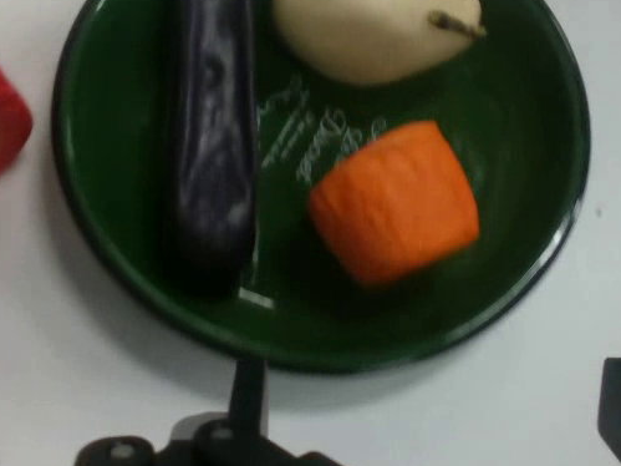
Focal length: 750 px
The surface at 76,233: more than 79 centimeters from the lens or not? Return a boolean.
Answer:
false
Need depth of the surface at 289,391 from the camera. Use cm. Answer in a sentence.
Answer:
It's 30.3 centimeters away.
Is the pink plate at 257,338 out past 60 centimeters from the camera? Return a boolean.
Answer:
I don't see the pink plate anywhere in the frame.
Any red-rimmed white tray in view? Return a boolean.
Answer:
false
